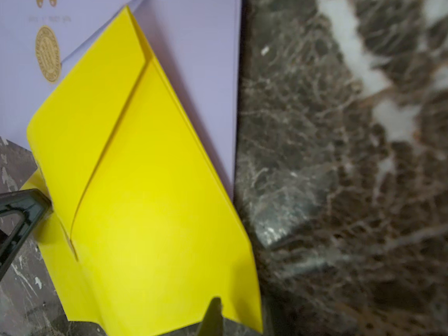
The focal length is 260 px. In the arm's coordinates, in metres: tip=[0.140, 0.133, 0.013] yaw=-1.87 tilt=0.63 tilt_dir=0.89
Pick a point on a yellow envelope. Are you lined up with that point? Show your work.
Yellow envelope: at (145, 244)
Spot straight below the gripper: (244, 309)
Offset right in the picture ≈ -0.050 m
Offset up in the picture ≈ 0.012 m
Picture right, in the arm's axes = (cos(yaw), sin(yaw)) = (cos(-1.87), sin(-1.87)) = (-0.295, -0.956)
Picture up, in the arm's axes = (-sin(yaw), cos(yaw)) = (0.956, -0.295)
Move = offset right × picture right + offset up × picture up = -0.050 × (-0.295, -0.956) + 0.012 × (0.956, -0.295) = (0.026, 0.044) m
Target = tip + move = (0.140, 0.133) + (0.026, 0.044) = (0.166, 0.177) m
Length of the move = √(0.026² + 0.044²) = 0.051 m
Lined up (within 0.02 m)? 0.051 ≥ 0.02, so no
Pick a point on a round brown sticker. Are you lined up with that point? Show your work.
Round brown sticker: at (45, 44)
Spot straight below the gripper: (244, 309)
Offset right in the picture ≈ -0.125 m
Offset up in the picture ≈ 0.095 m
Picture right, in the arm's axes = (cos(yaw), sin(yaw)) = (cos(-1.87), sin(-1.87)) = (-0.295, -0.956)
Picture up, in the arm's axes = (-sin(yaw), cos(yaw)) = (0.956, -0.295)
Move = offset right × picture right + offset up × picture up = -0.125 × (-0.295, -0.956) + 0.095 × (0.956, -0.295) = (0.128, 0.091) m
Target = tip + move = (0.140, 0.133) + (0.128, 0.091) = (0.268, 0.224) m
Length of the move = √(0.128² + 0.091²) = 0.157 m
Lined up (within 0.02 m)? 0.157 ≥ 0.02, so no
